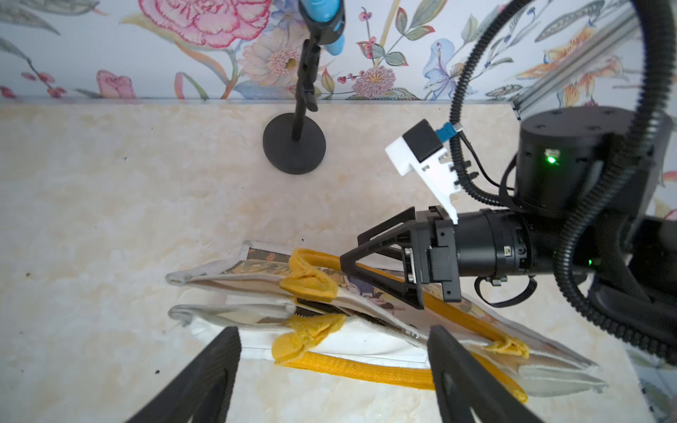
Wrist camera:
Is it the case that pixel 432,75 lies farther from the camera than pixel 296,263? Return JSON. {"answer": true}
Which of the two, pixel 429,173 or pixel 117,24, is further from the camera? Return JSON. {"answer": "pixel 117,24"}
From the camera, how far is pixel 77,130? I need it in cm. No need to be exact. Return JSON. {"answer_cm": 35}
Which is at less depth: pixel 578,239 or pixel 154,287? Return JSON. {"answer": "pixel 578,239"}
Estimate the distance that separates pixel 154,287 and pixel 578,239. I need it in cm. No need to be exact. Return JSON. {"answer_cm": 45}
